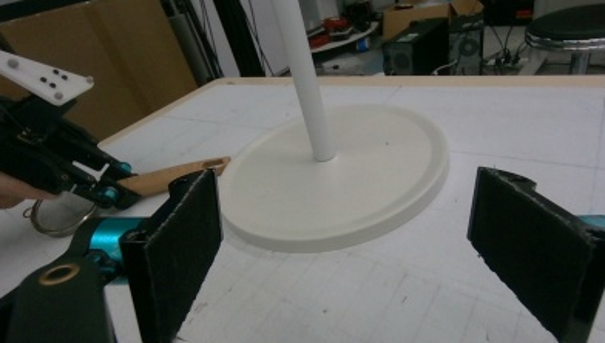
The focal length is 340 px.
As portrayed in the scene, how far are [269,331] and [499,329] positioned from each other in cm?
11.6

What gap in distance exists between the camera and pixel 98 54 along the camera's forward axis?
1.77m

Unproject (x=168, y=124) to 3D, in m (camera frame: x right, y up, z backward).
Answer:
(-0.218, 0.077, -0.553)

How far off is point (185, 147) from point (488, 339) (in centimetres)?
39.9

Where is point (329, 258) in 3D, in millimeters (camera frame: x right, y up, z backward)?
(18, -57, -219)

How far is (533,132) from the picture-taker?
27.1 centimetres

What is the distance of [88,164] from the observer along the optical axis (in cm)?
34.9

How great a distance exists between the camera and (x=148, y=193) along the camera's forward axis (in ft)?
1.17

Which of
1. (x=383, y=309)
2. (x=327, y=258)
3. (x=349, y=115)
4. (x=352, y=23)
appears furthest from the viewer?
(x=352, y=23)

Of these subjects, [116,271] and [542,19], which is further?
[542,19]

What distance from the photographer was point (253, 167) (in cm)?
32.6

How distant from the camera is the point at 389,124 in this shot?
0.32 m

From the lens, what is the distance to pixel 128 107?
1926 millimetres

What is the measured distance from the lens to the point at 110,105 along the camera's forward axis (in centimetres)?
185.5

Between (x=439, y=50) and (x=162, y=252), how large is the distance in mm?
1948

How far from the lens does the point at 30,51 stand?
1.58 meters

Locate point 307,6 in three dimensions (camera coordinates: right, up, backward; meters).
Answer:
(0.053, 1.559, -3.183)

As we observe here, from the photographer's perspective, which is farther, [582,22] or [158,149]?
[582,22]

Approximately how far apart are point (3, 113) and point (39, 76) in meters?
0.04

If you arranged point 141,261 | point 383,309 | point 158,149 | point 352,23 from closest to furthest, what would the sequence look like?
point 141,261, point 383,309, point 158,149, point 352,23

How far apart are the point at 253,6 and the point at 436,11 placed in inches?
54.94

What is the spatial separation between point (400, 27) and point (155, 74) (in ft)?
5.88

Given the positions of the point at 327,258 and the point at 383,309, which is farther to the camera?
the point at 327,258
